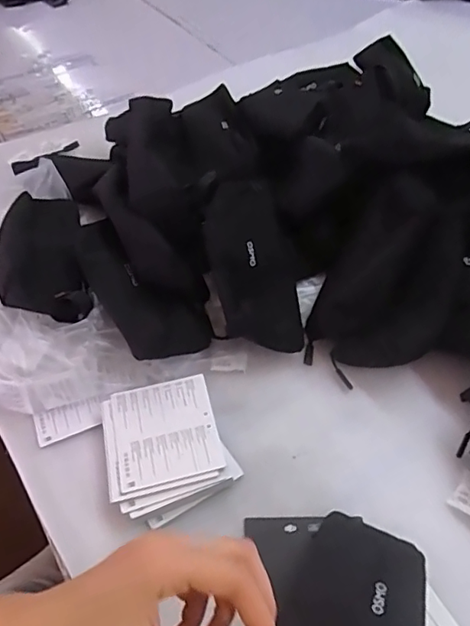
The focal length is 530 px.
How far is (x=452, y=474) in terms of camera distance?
46.3 cm

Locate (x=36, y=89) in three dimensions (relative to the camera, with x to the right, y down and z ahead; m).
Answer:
(-0.355, -0.401, 0.944)

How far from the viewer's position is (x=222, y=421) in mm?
508

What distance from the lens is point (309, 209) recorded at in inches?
22.39

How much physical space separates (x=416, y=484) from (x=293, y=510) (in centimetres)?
10.9

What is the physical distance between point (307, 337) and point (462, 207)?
201 mm

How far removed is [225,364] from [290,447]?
105 millimetres

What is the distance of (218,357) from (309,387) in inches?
3.74

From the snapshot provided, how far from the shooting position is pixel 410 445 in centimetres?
48.1

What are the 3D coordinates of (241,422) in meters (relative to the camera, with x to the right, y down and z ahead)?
(0.007, 0.104, 0.507)

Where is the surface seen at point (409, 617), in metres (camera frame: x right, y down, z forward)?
(0.113, 0.198, 0.345)

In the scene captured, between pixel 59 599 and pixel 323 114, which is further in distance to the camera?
pixel 323 114

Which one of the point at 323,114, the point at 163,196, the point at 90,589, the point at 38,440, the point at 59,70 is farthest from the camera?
the point at 59,70

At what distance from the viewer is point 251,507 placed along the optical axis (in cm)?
45.4

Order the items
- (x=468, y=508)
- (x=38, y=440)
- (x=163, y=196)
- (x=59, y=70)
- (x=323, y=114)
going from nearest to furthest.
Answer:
(x=468, y=508) → (x=38, y=440) → (x=163, y=196) → (x=323, y=114) → (x=59, y=70)

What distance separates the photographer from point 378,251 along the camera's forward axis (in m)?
0.50

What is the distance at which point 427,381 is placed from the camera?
528 millimetres

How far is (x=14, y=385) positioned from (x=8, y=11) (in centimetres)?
102.6

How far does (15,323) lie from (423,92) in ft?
2.07

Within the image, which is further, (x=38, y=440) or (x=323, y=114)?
(x=323, y=114)

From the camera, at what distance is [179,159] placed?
64.7 cm

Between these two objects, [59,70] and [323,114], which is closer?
[323,114]

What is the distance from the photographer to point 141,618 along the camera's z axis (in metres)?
0.24
